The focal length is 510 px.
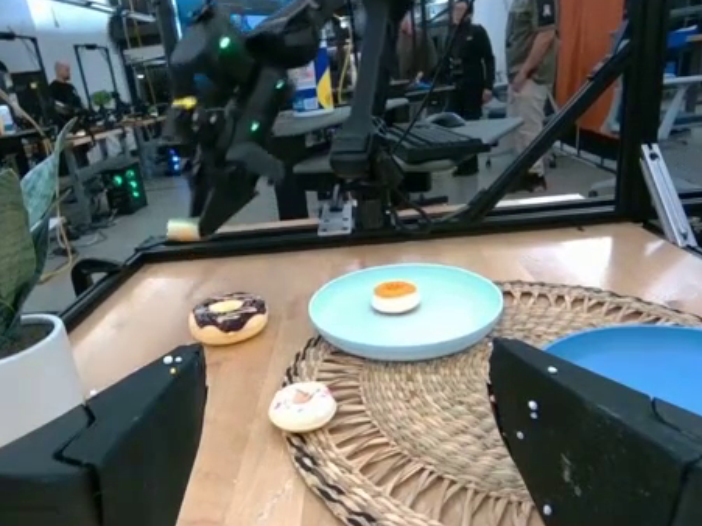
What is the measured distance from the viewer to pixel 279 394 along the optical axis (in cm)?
37.5

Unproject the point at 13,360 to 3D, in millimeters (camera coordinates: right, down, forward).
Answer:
(-253, 73, 350)

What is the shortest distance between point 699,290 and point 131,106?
4730 mm

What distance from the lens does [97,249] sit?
3.170 m

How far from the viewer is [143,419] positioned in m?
0.070

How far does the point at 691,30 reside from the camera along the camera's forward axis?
4422 mm

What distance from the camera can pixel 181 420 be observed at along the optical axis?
8.4 cm

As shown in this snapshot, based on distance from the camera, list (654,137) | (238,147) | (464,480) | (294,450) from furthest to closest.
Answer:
1. (654,137)
2. (238,147)
3. (294,450)
4. (464,480)

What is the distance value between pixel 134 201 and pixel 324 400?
162.18 inches

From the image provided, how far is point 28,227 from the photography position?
1.054 ft

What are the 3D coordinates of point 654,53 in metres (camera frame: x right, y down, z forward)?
(0.365, -0.254, 0.650)

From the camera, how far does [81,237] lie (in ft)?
11.471

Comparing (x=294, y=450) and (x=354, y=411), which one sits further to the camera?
(x=354, y=411)

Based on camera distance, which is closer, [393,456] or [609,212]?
[393,456]

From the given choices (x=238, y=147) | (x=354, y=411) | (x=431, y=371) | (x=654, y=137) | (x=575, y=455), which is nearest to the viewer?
(x=575, y=455)

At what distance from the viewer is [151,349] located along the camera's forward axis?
50.2 centimetres

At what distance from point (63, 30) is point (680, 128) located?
5.206 meters

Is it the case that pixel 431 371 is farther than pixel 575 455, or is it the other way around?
pixel 431 371

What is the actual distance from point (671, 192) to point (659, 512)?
69.3 cm

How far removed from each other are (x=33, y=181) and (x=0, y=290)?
86 mm

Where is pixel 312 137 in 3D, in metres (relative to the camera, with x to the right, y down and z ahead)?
(-0.087, -0.270, 1.087)

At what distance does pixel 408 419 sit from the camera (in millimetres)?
366

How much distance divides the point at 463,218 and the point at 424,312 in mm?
274
